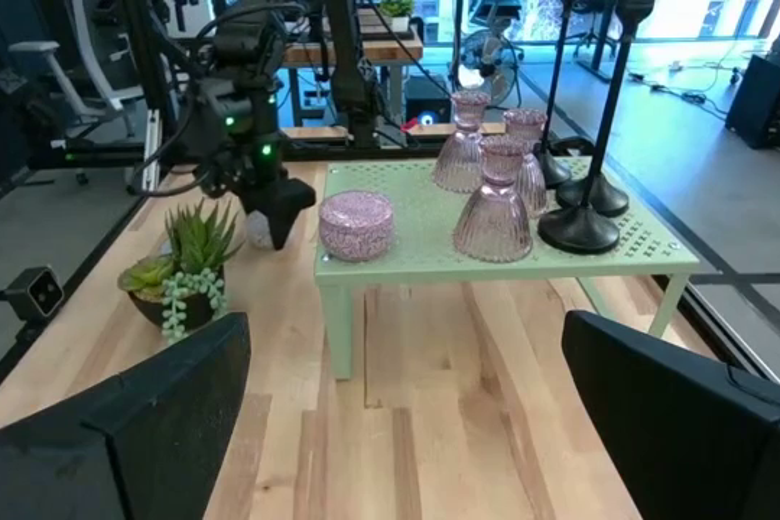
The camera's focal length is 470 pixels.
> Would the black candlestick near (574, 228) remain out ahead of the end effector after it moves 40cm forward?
nope
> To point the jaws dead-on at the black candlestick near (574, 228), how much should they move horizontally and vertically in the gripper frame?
16.1cm to the right, 6.1cm down
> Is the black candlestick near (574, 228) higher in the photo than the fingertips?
yep
